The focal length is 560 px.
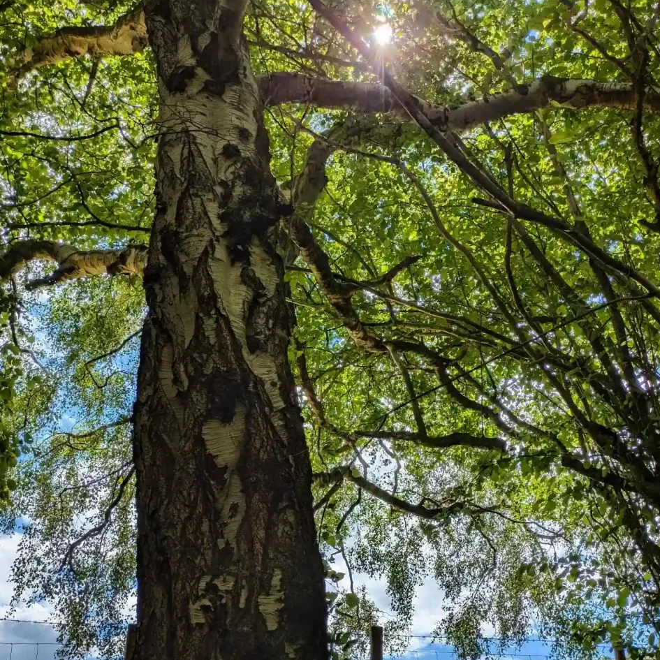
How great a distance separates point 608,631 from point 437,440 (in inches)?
66.6

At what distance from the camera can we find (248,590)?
119cm

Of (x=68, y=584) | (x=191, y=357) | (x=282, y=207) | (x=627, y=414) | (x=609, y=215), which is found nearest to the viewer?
(x=191, y=357)

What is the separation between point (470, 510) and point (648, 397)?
126 centimetres

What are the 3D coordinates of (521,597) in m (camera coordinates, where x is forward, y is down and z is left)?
(7.36, 3.56, -2.54)

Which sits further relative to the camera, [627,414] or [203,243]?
[627,414]

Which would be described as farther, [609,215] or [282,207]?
[609,215]

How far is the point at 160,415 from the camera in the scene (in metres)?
1.42

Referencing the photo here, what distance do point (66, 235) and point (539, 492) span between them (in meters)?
5.42

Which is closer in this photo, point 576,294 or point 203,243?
point 203,243

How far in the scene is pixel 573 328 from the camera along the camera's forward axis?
3.11 m

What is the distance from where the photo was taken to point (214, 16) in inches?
82.1

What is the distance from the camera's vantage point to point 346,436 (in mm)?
3519

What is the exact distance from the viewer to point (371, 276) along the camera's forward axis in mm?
4481

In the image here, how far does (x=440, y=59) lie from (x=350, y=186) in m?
1.97

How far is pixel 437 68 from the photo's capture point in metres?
3.05

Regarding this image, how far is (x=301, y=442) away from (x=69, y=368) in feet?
20.6

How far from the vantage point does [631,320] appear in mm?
2378

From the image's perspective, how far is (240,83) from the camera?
2011 mm

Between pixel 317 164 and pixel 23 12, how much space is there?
3458mm

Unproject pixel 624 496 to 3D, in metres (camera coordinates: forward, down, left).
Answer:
(2.95, 0.88, -1.56)

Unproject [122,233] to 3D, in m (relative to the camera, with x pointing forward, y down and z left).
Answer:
(5.58, -0.97, 2.08)

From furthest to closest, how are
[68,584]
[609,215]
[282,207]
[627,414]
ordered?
[68,584], [609,215], [627,414], [282,207]
